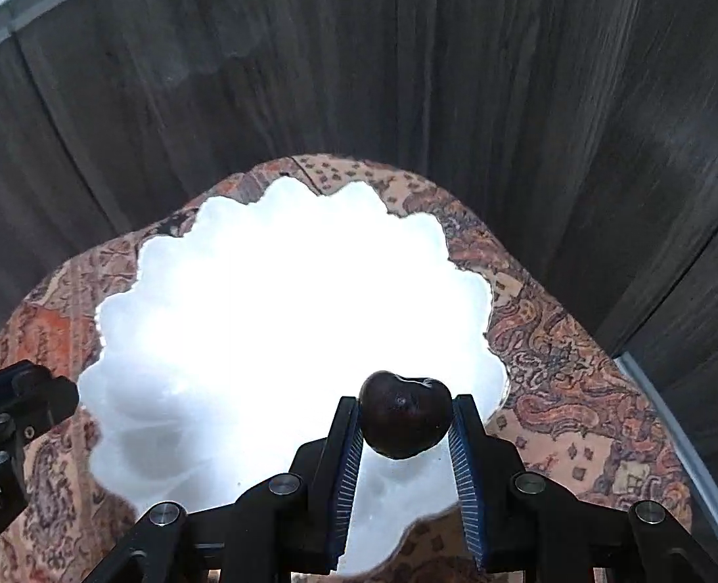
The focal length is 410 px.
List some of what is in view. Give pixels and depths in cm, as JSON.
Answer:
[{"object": "dark plum", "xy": [406, 422], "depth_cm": 10.7}]

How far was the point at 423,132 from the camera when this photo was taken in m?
0.541

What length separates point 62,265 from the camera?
0.392 m

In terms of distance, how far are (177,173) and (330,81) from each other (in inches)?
8.22

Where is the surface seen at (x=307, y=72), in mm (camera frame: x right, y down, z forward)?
(-64, -247, 409)

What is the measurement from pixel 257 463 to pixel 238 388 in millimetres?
59

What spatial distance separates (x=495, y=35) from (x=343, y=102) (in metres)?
0.207

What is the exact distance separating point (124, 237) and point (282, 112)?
0.759 feet

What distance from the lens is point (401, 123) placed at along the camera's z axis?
516mm

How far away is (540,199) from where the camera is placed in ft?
1.187

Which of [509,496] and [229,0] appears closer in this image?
[509,496]

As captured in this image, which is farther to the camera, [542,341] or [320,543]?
[542,341]

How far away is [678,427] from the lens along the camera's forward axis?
269mm

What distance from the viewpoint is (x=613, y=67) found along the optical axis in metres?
0.212

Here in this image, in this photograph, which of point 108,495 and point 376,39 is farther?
point 376,39

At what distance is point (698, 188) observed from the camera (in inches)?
7.42

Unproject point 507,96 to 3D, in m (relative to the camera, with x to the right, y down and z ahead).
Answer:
(0.139, -0.192, 0.342)

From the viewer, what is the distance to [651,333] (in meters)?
0.280
